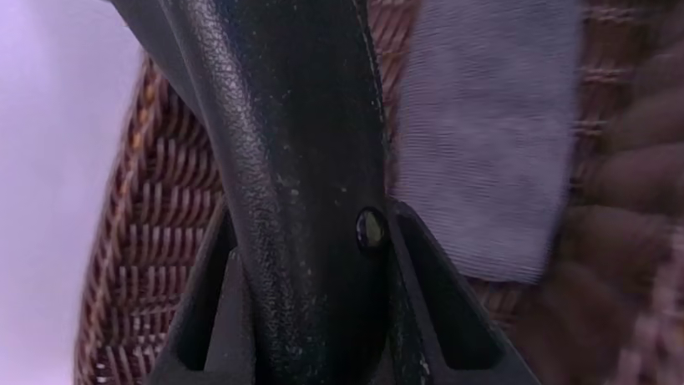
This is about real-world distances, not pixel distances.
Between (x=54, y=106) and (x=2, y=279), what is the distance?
2.91 inches

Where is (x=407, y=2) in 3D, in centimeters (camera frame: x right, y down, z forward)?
(2.9, -8.7, 25.7)

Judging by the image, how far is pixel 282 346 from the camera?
8.0 cm

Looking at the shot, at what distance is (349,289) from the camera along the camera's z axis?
8.6cm

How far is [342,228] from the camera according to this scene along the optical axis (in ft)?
0.275

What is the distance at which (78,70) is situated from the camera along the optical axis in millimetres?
191

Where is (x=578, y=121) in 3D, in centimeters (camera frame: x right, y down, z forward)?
(9.1, -2.7, 22.3)

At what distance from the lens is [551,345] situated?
0.192 metres

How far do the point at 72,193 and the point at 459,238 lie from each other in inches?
6.33

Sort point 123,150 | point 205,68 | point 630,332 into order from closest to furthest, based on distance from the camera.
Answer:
point 205,68, point 630,332, point 123,150

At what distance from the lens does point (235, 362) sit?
2.84 inches

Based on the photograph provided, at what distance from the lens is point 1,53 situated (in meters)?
0.169

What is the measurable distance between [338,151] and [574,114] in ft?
0.552

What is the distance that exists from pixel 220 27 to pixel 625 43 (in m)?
0.200

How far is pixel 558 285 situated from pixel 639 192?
0.048 metres

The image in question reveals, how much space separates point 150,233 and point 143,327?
48 millimetres

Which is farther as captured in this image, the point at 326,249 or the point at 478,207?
the point at 478,207

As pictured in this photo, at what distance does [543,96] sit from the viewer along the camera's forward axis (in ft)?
0.728

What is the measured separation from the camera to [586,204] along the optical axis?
0.706 ft

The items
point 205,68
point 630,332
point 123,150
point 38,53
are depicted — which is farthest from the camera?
point 123,150

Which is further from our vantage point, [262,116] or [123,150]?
[123,150]

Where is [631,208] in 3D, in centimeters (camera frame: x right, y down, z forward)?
(9.0, 0.5, 18.0)

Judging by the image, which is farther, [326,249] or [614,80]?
[614,80]
